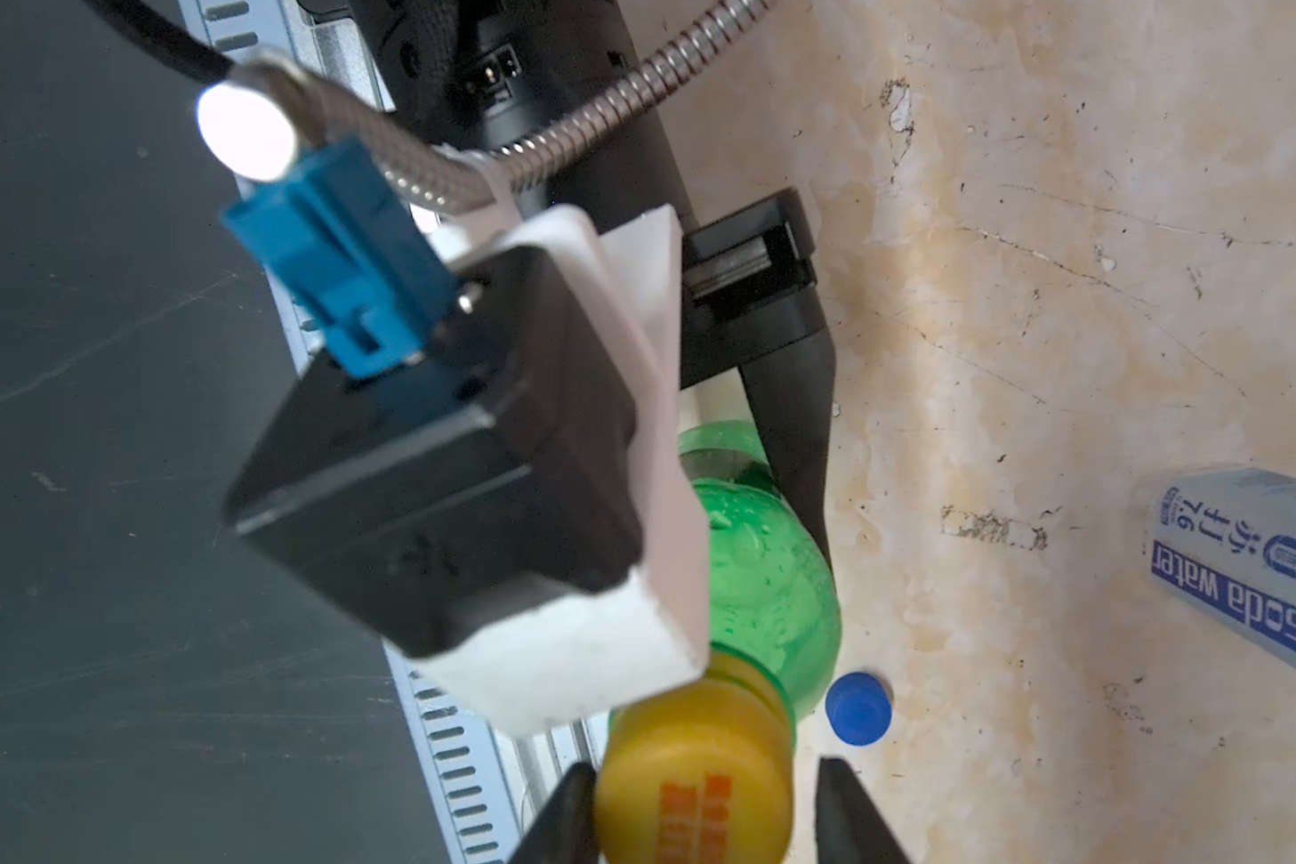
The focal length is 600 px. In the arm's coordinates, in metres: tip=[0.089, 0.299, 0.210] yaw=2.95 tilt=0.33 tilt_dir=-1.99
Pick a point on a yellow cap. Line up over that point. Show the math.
Yellow cap: at (692, 819)
Going straight down, the gripper lands at: (714, 806)
Offset right in the image ~ -0.004 m
Offset up in the image ~ 0.005 m (as if seen from straight overhead; perspective puts the point's pixel below the landing spot)
Image right, in the arm's axes = (cos(yaw), sin(yaw)) = (cos(2.95), sin(2.95)) = (-0.982, 0.190)
Image up, in the arm's axes = (-sin(yaw), cos(yaw)) = (-0.190, -0.982)
Move = offset right * image right + offset up * image up = -0.004 * (-0.982, 0.190) + 0.005 * (-0.190, -0.982) = (0.003, -0.006) m
Goal = tip + move = (0.089, 0.299) + (0.003, -0.006) = (0.092, 0.293) m
Length of the move = sqrt(0.003**2 + (-0.006)**2) = 0.007 m
Already lined up (within 0.02 m)? 0.007 < 0.02, so yes
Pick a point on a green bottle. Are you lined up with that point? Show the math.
Green bottle: at (765, 587)
Going straight down, the gripper lands at: (714, 806)
Offset right in the image ~ 0.013 m
Offset up in the image ~ 0.024 m
Image right, in the arm's axes = (cos(yaw), sin(yaw)) = (cos(2.95), sin(2.95)) = (-0.982, 0.190)
Image up, in the arm's axes = (-sin(yaw), cos(yaw)) = (-0.190, -0.982)
Move = offset right * image right + offset up * image up = 0.013 * (-0.982, 0.190) + 0.024 * (-0.190, -0.982) = (-0.017, -0.021) m
Goal = tip + move = (0.089, 0.299) + (-0.017, -0.021) = (0.072, 0.278) m
Length of the move = sqrt((-0.017)**2 + (-0.021)**2) = 0.027 m
Lined up (within 0.02 m)? 0.027 >= 0.02, so no
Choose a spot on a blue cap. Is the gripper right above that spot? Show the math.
Blue cap: at (858, 707)
Going straight down, the gripper lands at: (714, 806)
Offset right in the image ~ 0.089 m
Offset up in the image ~ -0.094 m (as if seen from straight overhead; perspective puts the point's pixel above the landing spot)
Image right, in the arm's axes = (cos(yaw), sin(yaw)) = (cos(2.95), sin(2.95)) = (-0.982, 0.190)
Image up, in the arm's axes = (-sin(yaw), cos(yaw)) = (-0.190, -0.982)
Move = offset right * image right + offset up * image up = 0.089 * (-0.982, 0.190) + (-0.094) * (-0.190, -0.982) = (-0.070, 0.109) m
Goal = tip + move = (0.089, 0.299) + (-0.070, 0.109) = (0.019, 0.408) m
Length of the move = sqrt((-0.070)**2 + 0.109**2) = 0.130 m
Lined up (within 0.02 m)? 0.130 >= 0.02, so no
